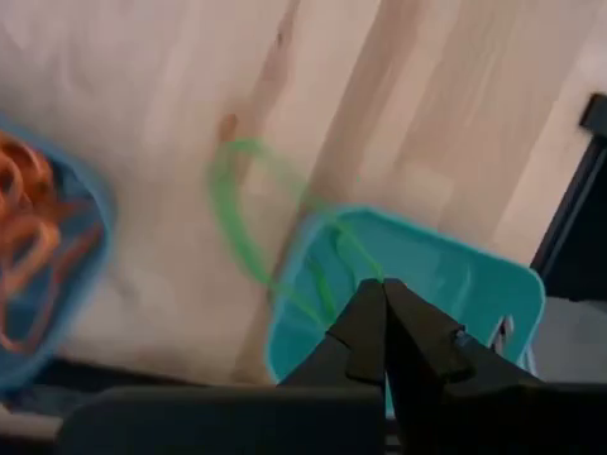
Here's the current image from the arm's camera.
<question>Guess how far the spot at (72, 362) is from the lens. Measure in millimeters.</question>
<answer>245mm.</answer>
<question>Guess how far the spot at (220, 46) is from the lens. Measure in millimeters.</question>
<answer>219mm.</answer>
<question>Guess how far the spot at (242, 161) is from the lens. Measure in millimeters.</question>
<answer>236mm.</answer>
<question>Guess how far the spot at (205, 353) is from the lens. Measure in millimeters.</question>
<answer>261mm.</answer>
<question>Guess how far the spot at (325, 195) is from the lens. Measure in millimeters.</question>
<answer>250mm.</answer>
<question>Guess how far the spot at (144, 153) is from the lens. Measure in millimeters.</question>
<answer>225mm.</answer>
